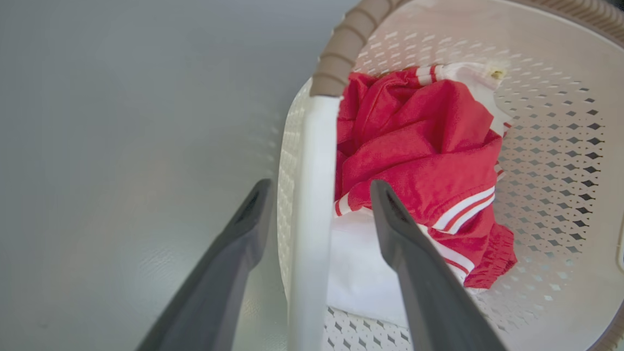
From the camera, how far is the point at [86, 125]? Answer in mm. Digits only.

173

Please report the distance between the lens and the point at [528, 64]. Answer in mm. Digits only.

173

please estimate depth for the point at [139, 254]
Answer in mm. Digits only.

200

